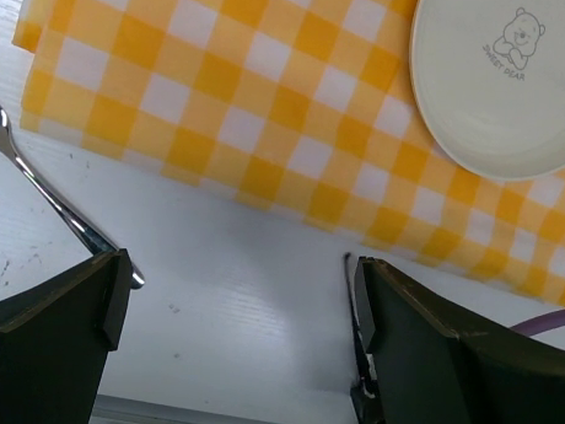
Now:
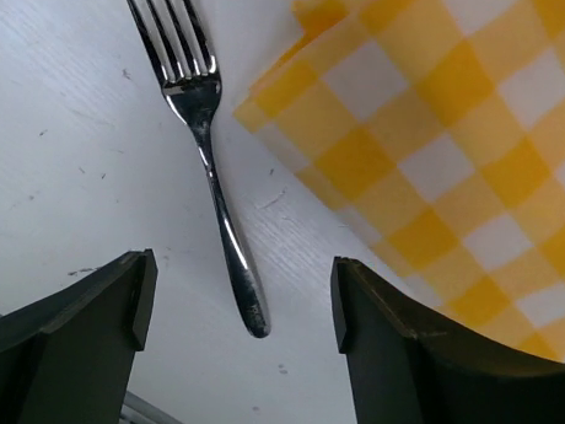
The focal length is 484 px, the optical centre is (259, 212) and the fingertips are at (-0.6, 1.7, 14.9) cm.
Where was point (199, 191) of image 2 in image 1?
[32, 192]
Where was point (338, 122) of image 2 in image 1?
[83, 98]
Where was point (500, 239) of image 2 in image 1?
[240, 125]
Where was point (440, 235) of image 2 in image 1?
[199, 141]
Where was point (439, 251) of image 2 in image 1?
[207, 153]
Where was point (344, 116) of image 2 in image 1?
[84, 92]
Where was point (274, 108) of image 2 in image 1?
[38, 108]
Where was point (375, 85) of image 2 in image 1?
[89, 64]
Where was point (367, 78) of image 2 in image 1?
[81, 61]
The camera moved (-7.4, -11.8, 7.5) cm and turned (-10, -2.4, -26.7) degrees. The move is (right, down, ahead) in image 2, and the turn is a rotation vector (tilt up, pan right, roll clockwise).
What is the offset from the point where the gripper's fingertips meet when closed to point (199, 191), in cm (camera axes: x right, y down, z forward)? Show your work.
Match in image 1: (32, 192)
Lens distortion: small
Corrected for the turn = (32, 192) rotated by (10, 2.4, 26.7) degrees = (100, 11)
Parallax in y = 11 - 191 = -180 px
Pixels from centre = 11 - 212 = -201 px
Depth = (focal length · move down - pixels from centre · move ahead) / parallax = (484 · (-11.8) - (-201) · 7.5) / (-180) = (-5711.2 - (-1507.5)) / (-180) = -4203.7 / (-180) = 23.4 cm
Right of the camera = (x - centre x) · depth / focal length = (199 - 259) · 23.4 / 484 = -2.9 cm
Down from the camera = (y - centre y) · depth / focal length = (191 - 212) · 23.4 / 484 = -1.0 cm
From the fingertips = (right, down, depth) - fingertips = (-2.9, -1.0, 23.4) - (-0.6, 1.7, 14.9) = (-2.3, -2.7, 8.5) cm
If I closed now, would that point be between the fingertips? no
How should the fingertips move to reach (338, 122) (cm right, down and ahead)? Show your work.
Match in image 1: (83, 98)
Lens distortion: small
Corrected for the turn = (83, 98) rotated by (10, 2.4, 26.7) degrees = (187, -59)
Parallax in y = -59 - 122 = -181 px
Pixels from centre = -59 - 212 = -271 px
Depth = (focal length · move down - pixels from centre · move ahead) / parallax = (484 · (-11.8) - (-271) · 7.5) / (-181) = (-5711.2 - (-2032.5)) / (-181) = -3678.7 / (-181) = 20.3 cm
Right of the camera = (x - centre x) · depth / focal length = (338 - 259) · 20.3 / 484 = 3.3 cm
Down from the camera = (y - centre y) · depth / focal length = (122 - 212) · 20.3 / 484 = -3.8 cm
From the fingertips = (right, down, depth) - fingertips = (3.3, -3.8, 20.3) - (-0.6, 1.7, 14.9) = (3.9, -5.5, 5.4) cm
If I closed now, would that point be between the fingertips? no
